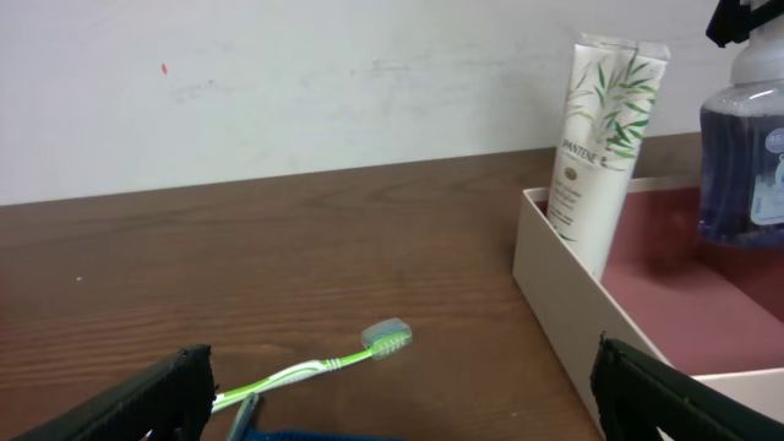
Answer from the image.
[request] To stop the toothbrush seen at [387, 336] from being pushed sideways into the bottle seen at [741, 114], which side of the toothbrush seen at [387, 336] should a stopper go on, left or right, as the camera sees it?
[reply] Right.
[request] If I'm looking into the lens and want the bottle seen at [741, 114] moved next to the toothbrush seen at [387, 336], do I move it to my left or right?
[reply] Right.
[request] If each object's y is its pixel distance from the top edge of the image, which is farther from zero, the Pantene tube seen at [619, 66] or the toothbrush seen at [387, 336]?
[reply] The toothbrush.
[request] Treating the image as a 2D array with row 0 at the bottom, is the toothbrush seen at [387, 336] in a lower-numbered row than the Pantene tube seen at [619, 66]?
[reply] Yes.
